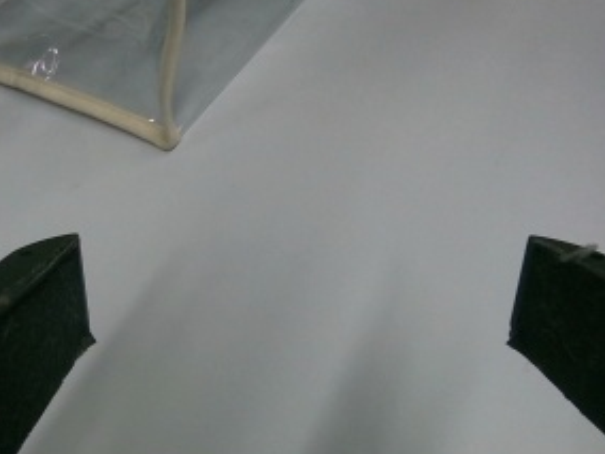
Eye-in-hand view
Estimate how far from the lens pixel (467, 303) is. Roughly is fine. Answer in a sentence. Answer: Its depth is about 20 centimeters.
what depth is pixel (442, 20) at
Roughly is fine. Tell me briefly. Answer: Roughly 32 centimeters.
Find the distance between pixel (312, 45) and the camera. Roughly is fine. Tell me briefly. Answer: Roughly 30 centimeters.
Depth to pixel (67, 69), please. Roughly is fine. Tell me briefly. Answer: Approximately 28 centimeters.
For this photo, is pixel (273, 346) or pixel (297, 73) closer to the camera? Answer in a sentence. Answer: It's pixel (273, 346).
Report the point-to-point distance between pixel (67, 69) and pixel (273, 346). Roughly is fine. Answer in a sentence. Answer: I get 22 centimeters.
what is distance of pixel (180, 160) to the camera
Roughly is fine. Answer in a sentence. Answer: Pixel (180, 160) sits about 24 centimeters away.
